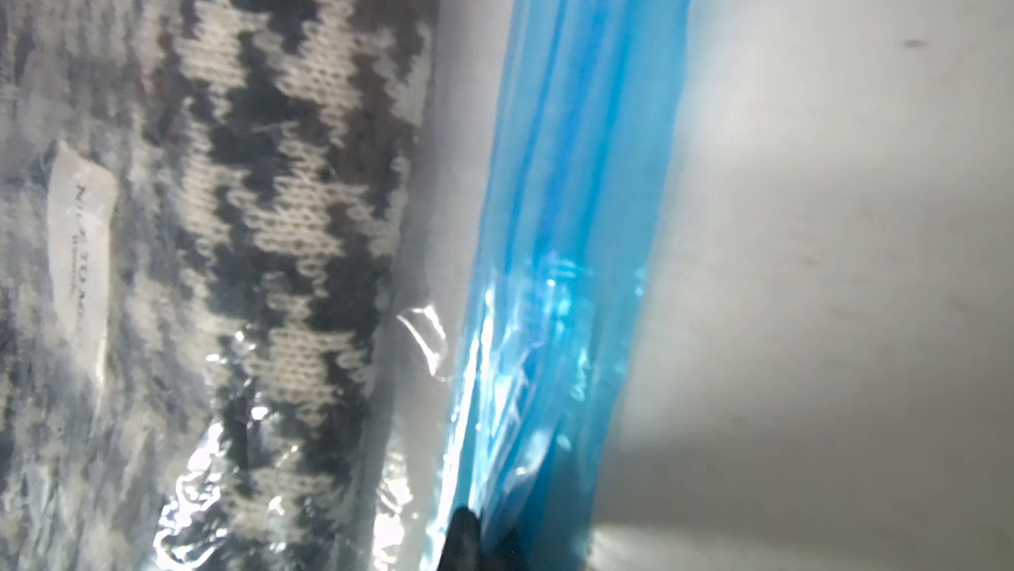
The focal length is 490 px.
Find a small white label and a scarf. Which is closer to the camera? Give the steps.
Small white label: at (83, 241), depth ~ 11.2 cm
Scarf: at (257, 179), depth ~ 8.6 cm
Comparison: 8.6 < 11.2
Answer: scarf
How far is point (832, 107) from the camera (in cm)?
6.5
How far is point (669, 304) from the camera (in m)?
0.08
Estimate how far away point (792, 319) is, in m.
0.07
